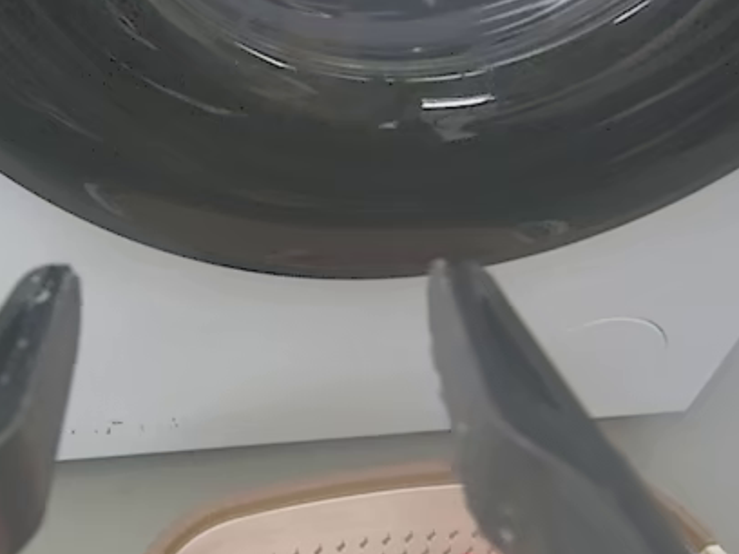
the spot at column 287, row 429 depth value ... 62 centimetres
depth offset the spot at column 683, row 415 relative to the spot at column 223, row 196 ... 34 centimetres
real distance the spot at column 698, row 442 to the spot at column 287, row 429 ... 34 centimetres
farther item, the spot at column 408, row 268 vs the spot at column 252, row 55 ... the spot at column 408, row 268
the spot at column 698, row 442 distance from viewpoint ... 74 centimetres
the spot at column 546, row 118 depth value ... 43 centimetres
